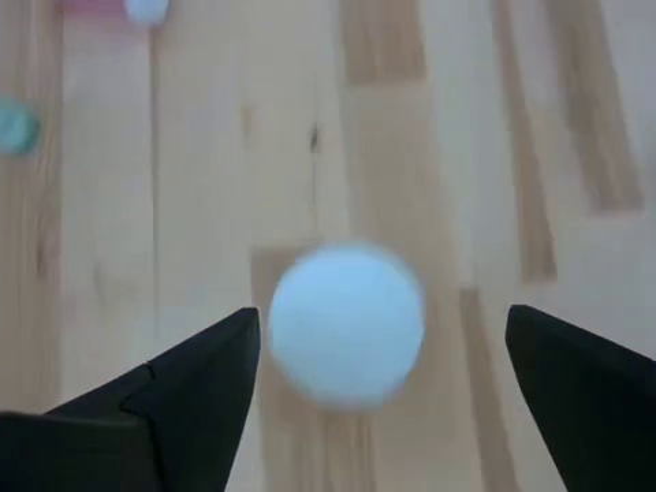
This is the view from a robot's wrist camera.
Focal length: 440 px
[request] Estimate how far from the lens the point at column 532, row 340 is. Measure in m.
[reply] 0.093 metres
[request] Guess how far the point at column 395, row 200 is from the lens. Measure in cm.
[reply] 19.9 centimetres
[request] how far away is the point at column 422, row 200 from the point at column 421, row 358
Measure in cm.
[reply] 7.0 centimetres
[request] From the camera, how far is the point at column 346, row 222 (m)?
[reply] 0.199 metres
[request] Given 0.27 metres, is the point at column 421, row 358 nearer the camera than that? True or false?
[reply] true
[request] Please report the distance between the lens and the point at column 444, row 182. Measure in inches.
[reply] 7.8 inches
